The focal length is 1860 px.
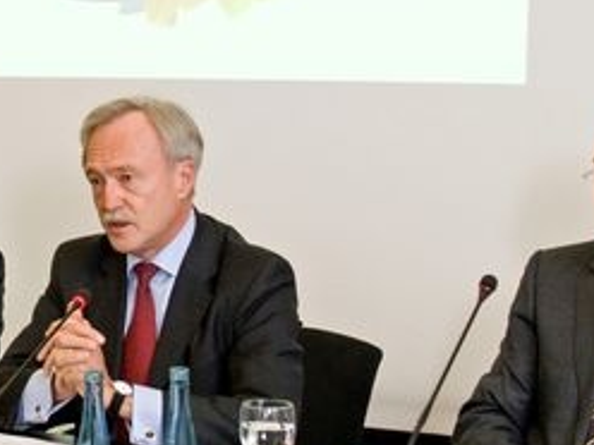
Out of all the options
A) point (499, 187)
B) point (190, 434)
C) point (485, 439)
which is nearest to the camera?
point (190, 434)

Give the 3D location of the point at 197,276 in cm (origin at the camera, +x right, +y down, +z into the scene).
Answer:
(-18, 10, 333)

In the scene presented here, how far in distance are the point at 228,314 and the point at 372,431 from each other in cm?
138

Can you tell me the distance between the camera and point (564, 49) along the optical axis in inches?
167

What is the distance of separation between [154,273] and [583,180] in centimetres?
130

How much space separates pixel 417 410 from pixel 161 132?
1.48 meters

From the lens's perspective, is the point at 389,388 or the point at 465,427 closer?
the point at 465,427

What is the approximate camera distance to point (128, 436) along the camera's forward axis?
122 inches

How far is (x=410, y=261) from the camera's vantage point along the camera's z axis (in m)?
4.48

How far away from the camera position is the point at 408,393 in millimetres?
4486

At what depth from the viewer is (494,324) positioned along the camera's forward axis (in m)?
4.35

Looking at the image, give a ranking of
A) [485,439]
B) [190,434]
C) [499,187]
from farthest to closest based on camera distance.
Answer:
[499,187]
[485,439]
[190,434]

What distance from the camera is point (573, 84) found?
4.25 meters

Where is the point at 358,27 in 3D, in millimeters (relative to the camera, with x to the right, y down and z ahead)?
(145, -467, 4498)

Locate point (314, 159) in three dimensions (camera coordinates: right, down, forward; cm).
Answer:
(4, -16, 459)

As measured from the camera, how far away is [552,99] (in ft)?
14.0

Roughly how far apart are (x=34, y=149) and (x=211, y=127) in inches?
23.2

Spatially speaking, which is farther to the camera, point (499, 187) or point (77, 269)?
point (499, 187)

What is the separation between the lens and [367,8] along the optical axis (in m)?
4.47

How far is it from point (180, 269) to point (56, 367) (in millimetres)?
484

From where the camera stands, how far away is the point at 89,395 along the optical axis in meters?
2.38

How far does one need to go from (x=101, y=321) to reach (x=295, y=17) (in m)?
1.42
